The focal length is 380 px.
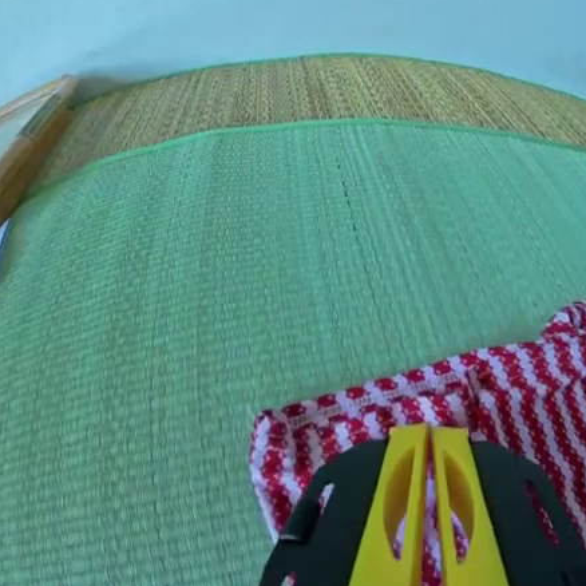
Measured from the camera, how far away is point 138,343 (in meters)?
0.29

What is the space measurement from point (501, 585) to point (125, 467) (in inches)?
9.64

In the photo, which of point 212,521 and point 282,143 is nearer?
point 212,521

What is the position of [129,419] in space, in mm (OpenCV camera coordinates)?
(-118, 76, 253)

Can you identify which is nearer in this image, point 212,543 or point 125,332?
point 212,543

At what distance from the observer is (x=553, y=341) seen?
0.754 feet

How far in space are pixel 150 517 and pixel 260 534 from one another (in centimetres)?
7.4

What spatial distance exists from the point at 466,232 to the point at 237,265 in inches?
8.17

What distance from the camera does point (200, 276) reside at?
327mm

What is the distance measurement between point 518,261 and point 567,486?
0.711 ft

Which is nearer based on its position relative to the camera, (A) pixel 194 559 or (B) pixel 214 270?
(A) pixel 194 559

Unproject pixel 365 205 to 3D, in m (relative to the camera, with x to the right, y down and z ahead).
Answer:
(0.065, -0.086, 0.370)

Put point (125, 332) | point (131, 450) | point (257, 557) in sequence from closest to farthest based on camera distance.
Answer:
point (257, 557) < point (131, 450) < point (125, 332)

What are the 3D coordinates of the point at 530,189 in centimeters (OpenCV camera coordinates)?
(26.4, -14.7, 40.3)

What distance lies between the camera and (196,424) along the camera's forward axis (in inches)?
9.53

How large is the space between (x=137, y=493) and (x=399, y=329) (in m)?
0.21

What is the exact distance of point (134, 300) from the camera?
12.69 inches

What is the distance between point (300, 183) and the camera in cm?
40.1

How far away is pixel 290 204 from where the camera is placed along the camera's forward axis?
1.245ft

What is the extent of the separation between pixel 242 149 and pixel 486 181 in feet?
0.91

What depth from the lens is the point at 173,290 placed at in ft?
1.05

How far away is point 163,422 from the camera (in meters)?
0.25

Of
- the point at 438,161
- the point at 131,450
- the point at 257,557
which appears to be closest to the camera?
the point at 257,557
